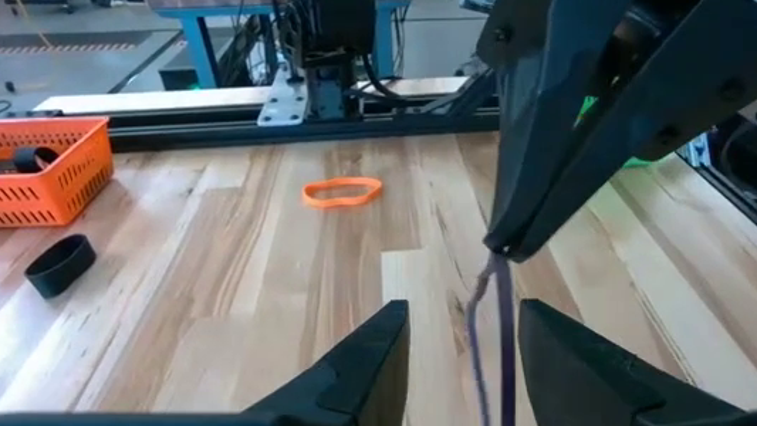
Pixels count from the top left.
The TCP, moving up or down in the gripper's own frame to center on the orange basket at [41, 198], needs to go 1.4 inches down.
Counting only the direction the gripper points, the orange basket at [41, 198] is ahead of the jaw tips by 10.3 inches.
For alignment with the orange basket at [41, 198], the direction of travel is left.
